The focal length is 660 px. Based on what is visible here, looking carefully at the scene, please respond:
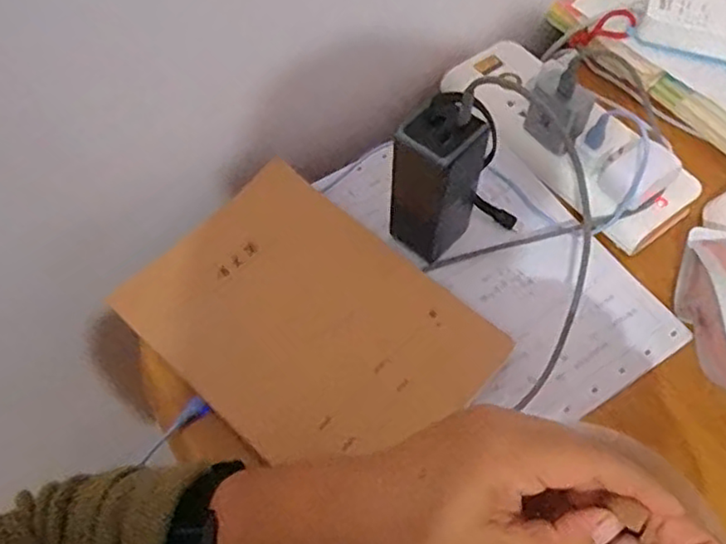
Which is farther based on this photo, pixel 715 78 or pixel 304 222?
pixel 715 78

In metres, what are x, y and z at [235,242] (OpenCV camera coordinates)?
(-0.103, -0.024, 0.531)

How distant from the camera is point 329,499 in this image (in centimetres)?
31.8

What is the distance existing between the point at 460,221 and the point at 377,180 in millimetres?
92

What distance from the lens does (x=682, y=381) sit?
0.505 meters

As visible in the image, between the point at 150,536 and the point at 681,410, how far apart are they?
38.4cm

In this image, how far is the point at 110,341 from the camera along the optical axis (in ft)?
2.158

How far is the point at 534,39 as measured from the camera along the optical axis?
73.8 centimetres

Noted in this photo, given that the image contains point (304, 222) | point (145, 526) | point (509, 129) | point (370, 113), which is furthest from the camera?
point (370, 113)

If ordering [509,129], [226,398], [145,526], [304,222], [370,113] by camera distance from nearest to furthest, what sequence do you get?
[145,526] < [226,398] < [304,222] < [509,129] < [370,113]

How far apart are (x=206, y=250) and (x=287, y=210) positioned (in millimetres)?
73

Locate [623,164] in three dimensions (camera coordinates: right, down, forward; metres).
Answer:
(0.218, -0.090, 0.552)

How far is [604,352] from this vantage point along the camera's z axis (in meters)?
0.517

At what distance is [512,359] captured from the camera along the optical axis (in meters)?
0.512

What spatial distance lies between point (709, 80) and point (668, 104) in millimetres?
40

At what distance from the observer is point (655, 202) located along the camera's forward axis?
21.92 inches

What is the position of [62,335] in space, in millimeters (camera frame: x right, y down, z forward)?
(-283, 60, 621)

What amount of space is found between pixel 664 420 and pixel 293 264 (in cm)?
30.6

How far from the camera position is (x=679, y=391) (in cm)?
50.2

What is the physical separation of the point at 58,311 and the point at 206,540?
1.136 ft

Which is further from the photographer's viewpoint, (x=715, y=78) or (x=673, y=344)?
(x=715, y=78)

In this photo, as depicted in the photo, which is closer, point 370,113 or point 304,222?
point 304,222

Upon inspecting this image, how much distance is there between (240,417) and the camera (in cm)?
47.5
